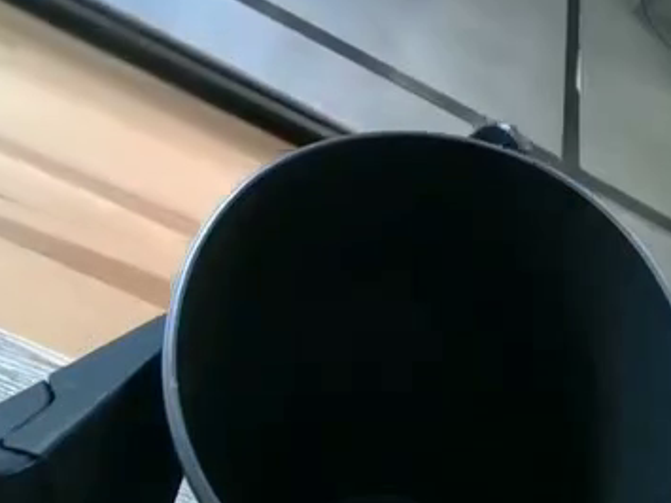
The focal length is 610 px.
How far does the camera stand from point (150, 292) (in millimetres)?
310

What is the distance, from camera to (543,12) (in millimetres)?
2567

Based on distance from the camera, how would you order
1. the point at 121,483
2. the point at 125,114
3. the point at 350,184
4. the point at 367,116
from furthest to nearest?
the point at 367,116, the point at 125,114, the point at 350,184, the point at 121,483

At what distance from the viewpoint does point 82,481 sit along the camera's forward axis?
0.067 m

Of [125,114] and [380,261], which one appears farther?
[125,114]

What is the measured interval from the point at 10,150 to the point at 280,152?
151mm

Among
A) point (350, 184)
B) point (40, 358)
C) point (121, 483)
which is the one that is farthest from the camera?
point (40, 358)

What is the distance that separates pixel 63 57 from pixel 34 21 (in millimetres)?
32

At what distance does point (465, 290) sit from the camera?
0.116m

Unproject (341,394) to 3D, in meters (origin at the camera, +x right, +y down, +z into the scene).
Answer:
(0.001, 0.030, 0.134)

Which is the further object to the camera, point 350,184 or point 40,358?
point 40,358

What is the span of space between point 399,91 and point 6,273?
1733 mm

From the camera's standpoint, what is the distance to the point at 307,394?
0.130 meters

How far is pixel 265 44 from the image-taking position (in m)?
1.768

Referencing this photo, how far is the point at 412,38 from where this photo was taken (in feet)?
6.783

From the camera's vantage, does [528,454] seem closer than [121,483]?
No

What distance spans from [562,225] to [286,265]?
4.7 centimetres

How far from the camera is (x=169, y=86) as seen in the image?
0.384 metres

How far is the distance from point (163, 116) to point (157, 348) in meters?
0.311

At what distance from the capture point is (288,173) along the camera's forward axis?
9.7cm

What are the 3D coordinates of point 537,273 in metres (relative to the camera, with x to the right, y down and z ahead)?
(0.035, 0.004, 0.106)

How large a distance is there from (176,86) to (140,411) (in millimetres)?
339

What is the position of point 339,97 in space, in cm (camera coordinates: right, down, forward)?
(1.3, -45.0, 177.6)
